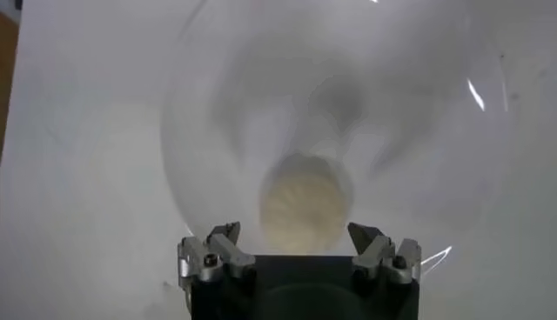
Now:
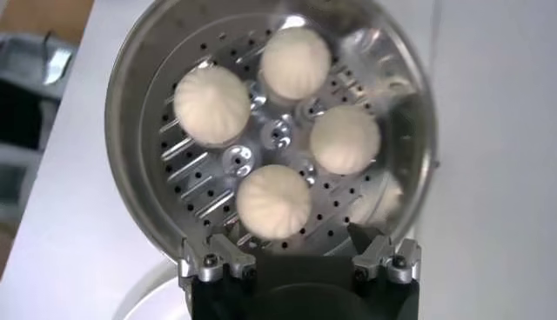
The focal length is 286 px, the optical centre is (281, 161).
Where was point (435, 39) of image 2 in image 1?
out of view
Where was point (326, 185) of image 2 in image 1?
out of view
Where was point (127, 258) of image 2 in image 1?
out of view
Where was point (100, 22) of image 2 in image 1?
out of view
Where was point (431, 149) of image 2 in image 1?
out of view
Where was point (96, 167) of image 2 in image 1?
out of view
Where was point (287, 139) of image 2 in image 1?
out of view
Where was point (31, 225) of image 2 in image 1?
out of view
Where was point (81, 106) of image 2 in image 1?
out of view
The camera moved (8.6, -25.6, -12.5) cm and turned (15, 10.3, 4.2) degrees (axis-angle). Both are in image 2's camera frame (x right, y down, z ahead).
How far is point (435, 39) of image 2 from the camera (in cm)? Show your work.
Match in image 1: out of view, so can't triangulate
Depth by eye ≈ 56.4 cm
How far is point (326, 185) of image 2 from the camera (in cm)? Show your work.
Match in image 1: out of view, so can't triangulate
Depth by eye ≈ 32.7 cm
